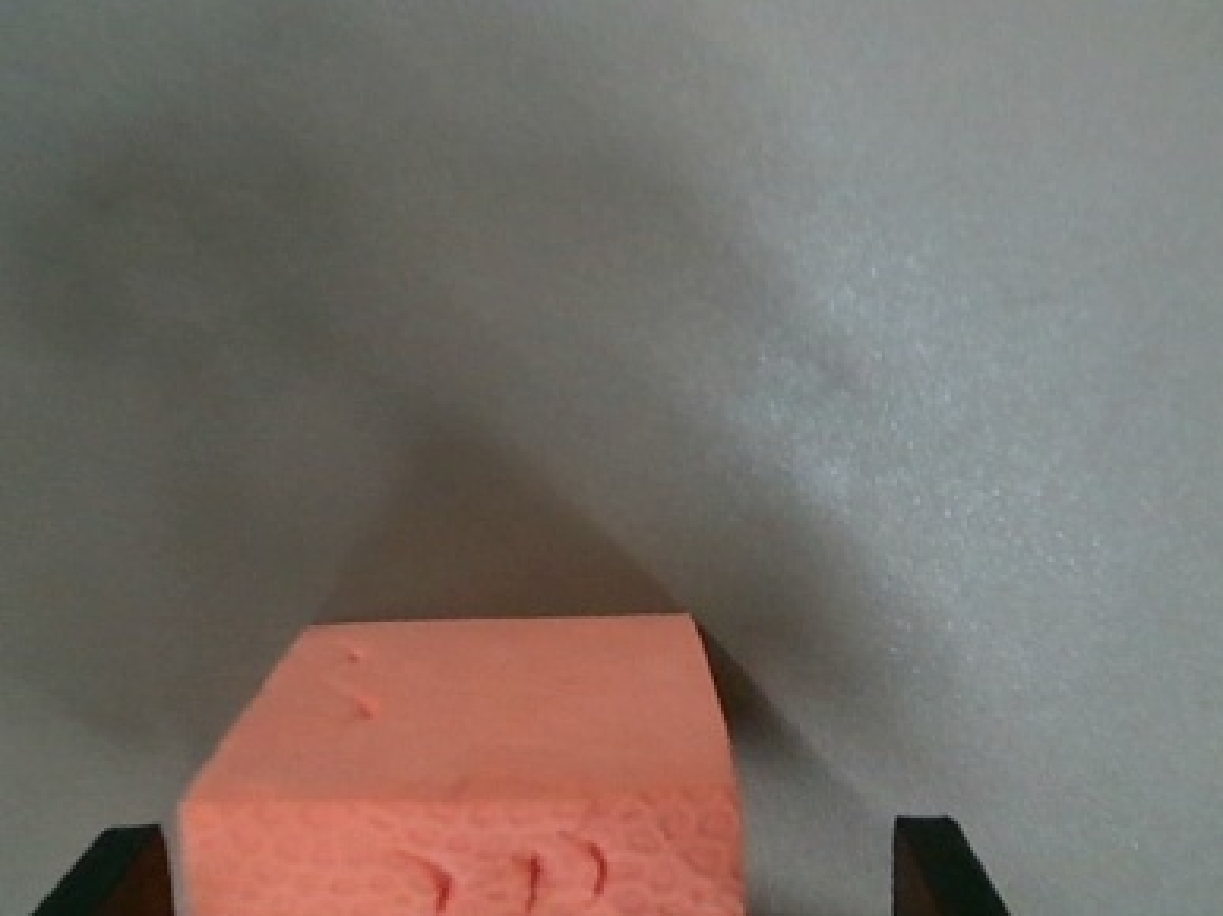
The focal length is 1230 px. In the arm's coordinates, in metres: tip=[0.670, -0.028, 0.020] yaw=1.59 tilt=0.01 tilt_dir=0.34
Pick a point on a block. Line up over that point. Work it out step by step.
Block: pixel (462, 829)
Where the gripper would land: (533, 844)
Gap right in the image ≈ -0.005 m
Gap up in the image ≈ 0.022 m
Image right, in the arm's axes = (cos(yaw), sin(yaw)) = (cos(1.59), sin(1.59)) = (-0.019, 1.000)
Image up, in the arm's axes = (-sin(yaw), cos(yaw)) = (-1.000, -0.019)
Move = gap right × image right + gap up × image up = -0.005 × (-0.019, 1.000) + 0.022 × (-1.000, -0.019) = (-0.022, -0.005) m
Goal = tip + move = (0.670, -0.028) + (-0.022, -0.005) = (0.648, -0.033) m
Distance to move = √((-0.022)² + (-0.005)²) = 0.023 m
Lined up already (within 0.02 m)? 0.023 ≥ 0.02, so no
